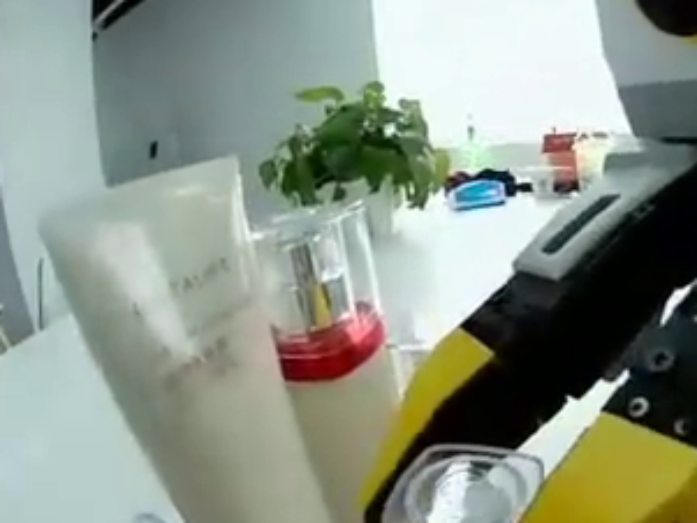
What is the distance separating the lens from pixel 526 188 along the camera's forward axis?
1.342 meters

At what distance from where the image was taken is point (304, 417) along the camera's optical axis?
144 mm

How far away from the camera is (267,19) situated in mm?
2621

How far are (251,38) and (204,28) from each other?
39.4cm

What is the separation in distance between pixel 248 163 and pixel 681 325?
2.977 metres

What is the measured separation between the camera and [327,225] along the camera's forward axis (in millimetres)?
155

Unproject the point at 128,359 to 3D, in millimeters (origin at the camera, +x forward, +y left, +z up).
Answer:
(99, 49, -19)

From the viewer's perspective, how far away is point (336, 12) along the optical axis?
2.455 meters

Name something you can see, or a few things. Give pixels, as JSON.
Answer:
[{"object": "clear faceted cap", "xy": [461, 507]}]

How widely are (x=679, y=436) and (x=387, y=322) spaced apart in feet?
1.515

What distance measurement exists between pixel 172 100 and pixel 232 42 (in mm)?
576

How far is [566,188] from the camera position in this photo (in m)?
1.238

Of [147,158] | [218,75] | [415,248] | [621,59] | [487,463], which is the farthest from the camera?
[147,158]

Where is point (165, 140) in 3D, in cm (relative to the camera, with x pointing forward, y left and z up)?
(310.7, 126.8, 84.9)

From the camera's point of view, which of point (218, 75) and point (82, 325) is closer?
point (82, 325)

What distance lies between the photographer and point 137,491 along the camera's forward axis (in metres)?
0.302

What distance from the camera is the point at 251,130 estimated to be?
2.842 meters

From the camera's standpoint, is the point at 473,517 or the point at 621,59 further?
the point at 621,59
